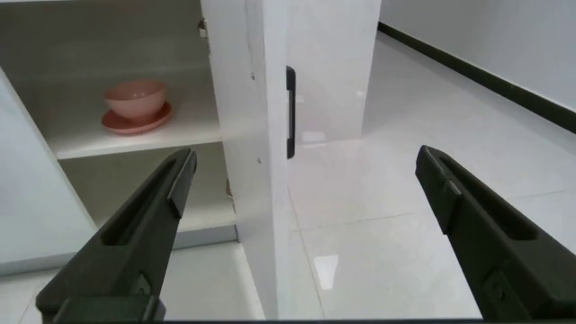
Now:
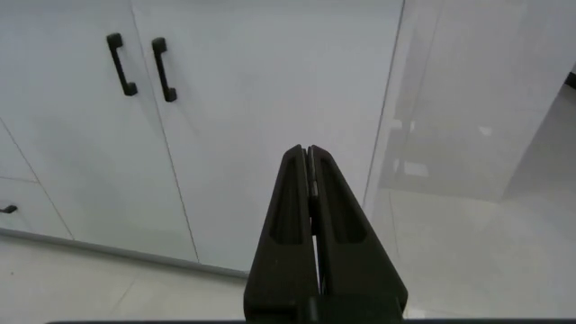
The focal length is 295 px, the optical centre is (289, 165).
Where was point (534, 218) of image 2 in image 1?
[391, 145]
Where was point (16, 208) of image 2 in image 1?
out of view
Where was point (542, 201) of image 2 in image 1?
[396, 131]
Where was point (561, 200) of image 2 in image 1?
[408, 128]
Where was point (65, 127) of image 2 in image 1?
out of view
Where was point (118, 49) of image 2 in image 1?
out of view
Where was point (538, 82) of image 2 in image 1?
[369, 37]
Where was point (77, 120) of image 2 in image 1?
out of view
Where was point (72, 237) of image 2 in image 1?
out of view
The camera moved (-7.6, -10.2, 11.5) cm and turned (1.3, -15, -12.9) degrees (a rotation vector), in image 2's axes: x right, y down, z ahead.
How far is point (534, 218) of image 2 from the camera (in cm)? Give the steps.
Same point in image 1: (391, 145)
Lens distortion: small
With the camera's turn undone = (391, 145) rotated by (-1.3, 15, 12.9) degrees = (489, 185)
Disparity in x = 489 - 534 = -45 px
Pixels from centre = 489 - 289 = 200 px
Depth = (focal length * move right - pixels from centre * move ahead) / disparity = (295 * (-7.6) - 200 * 11.5) / (-45) = (-2242 - 2300) / (-45) = -4542 / (-45) = 100.9 cm
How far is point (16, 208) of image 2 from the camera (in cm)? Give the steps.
Same point in image 1: out of view, so can't triangulate
Depth: about 80.2 cm
